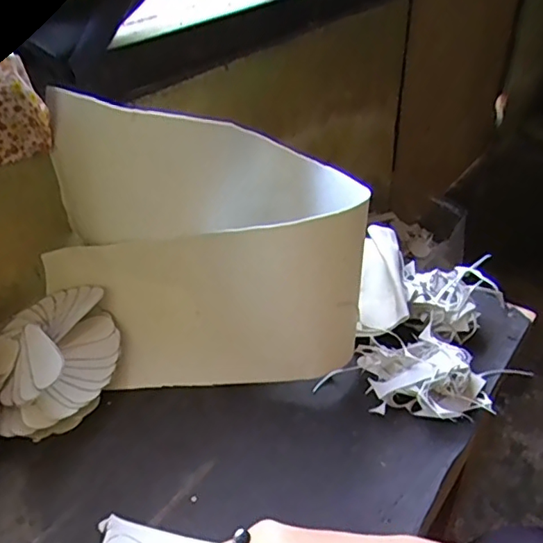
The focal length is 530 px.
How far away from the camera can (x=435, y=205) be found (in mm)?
1009

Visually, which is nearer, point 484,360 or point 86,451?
point 86,451

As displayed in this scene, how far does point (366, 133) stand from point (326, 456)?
75.2 cm

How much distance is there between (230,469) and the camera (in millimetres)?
428

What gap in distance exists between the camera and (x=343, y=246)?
0.465m

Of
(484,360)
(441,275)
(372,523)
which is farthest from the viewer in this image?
(441,275)

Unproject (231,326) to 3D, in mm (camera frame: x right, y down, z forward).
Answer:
(-37, 51, 493)

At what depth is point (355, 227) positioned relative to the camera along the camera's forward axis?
0.465 m

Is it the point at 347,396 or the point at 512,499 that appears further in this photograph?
the point at 512,499

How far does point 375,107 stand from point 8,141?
752 millimetres

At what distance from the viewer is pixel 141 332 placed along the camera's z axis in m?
0.511

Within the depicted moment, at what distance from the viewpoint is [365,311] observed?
1.806 feet

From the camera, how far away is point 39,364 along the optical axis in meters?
0.455

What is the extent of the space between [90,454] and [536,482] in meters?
0.750

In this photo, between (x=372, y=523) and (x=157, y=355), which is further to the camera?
(x=157, y=355)

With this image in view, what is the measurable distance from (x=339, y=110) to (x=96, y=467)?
2.422ft

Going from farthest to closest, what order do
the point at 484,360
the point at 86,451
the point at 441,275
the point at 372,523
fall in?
the point at 441,275 > the point at 484,360 > the point at 86,451 > the point at 372,523

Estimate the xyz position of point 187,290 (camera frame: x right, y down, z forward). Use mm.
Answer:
(-80, 18, 500)

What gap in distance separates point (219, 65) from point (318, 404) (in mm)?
462

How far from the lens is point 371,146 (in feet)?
3.453

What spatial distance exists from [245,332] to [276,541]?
21.7cm

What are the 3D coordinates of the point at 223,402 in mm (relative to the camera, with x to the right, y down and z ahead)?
(-43, 119, 481)

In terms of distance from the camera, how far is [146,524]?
0.396 m
